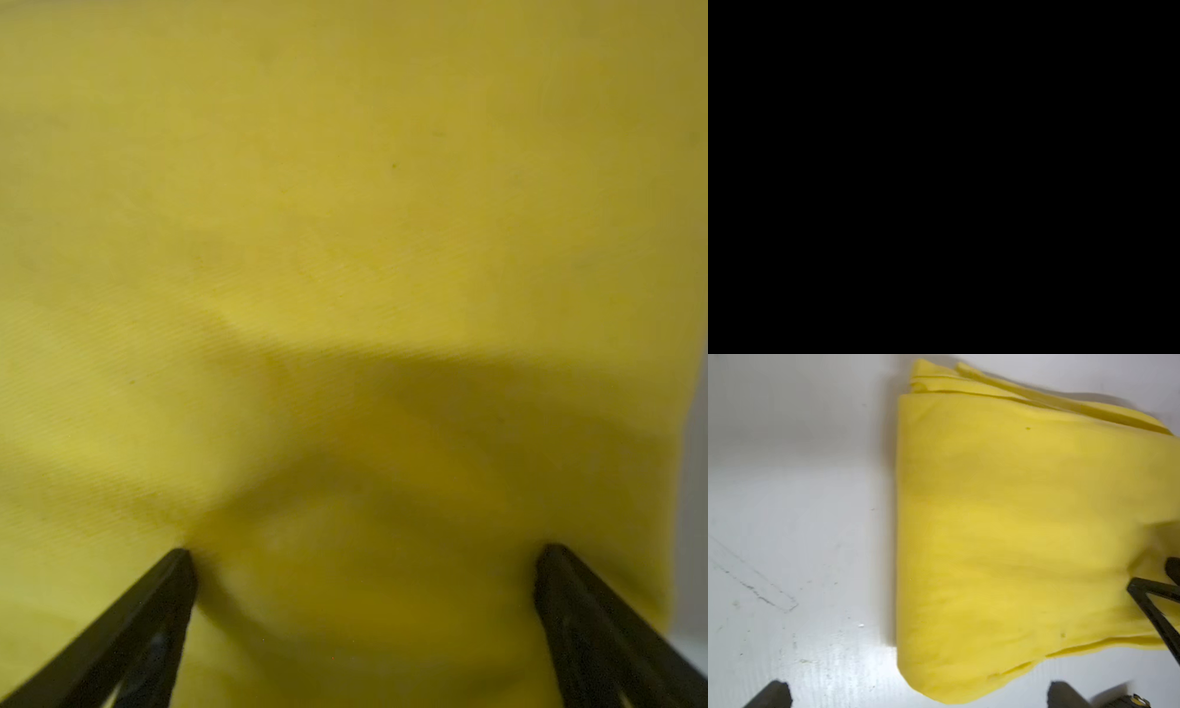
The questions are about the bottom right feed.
* **the trousers located at (1024,543) separation from fingertips:** 0.18 meters
